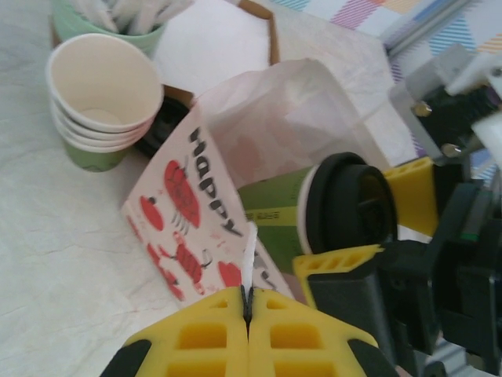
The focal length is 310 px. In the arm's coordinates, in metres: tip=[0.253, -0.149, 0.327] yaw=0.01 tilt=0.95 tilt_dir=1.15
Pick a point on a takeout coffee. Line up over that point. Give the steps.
Takeout coffee: pixel (271, 210)
Where the gripper would land: (109, 309)
Gap right in the picture ≈ 0.059 m
Gap up in the picture ≈ 0.058 m
Picture right, in the arm's axes = (cos(yaw), sin(yaw)) = (cos(0.01), sin(0.01)) = (1.000, 0.010)
Picture up, in the arm's axes = (-sin(yaw), cos(yaw)) = (-0.010, 1.000)
Move = gap right · picture right + gap up · picture up = 0.059 · (1.000, 0.010) + 0.058 · (-0.010, 1.000) = (0.058, 0.059) m
Goal = tip + move = (0.253, -0.149) + (0.058, 0.059) = (0.311, -0.090) m
Length of the move = √(0.058² + 0.059²) = 0.083 m
Lined up already (within 0.02 m)? 0.083 ≥ 0.02, so no
